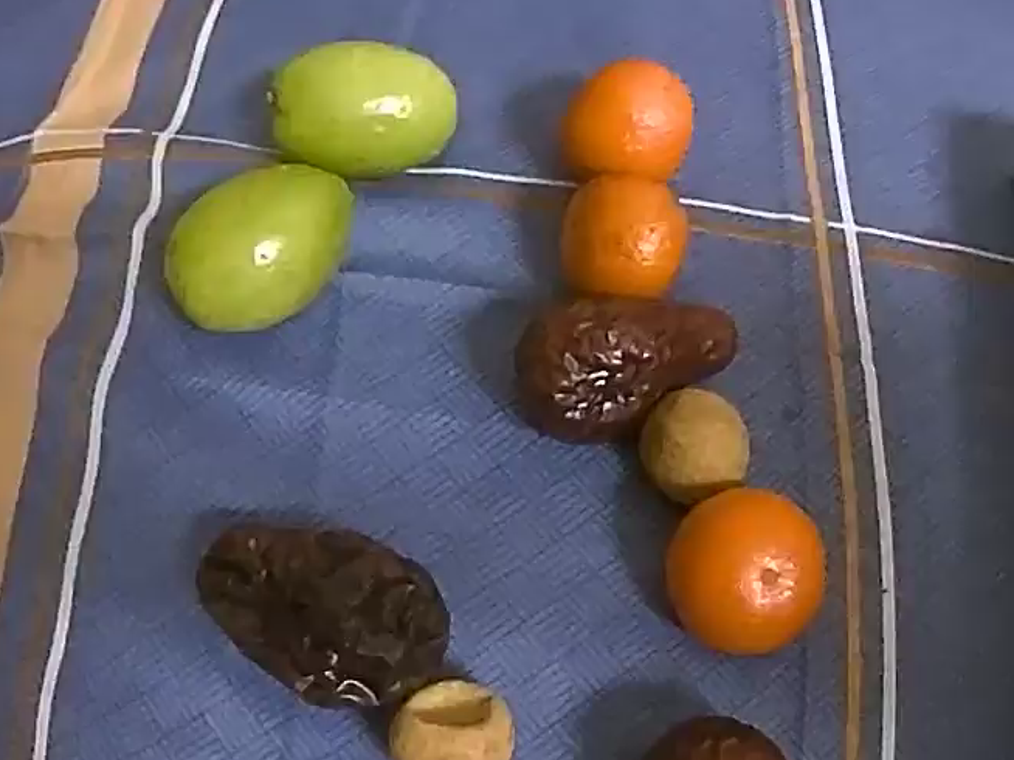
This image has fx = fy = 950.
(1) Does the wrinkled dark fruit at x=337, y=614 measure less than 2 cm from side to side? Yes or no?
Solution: no
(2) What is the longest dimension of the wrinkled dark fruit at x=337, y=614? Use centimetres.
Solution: 5
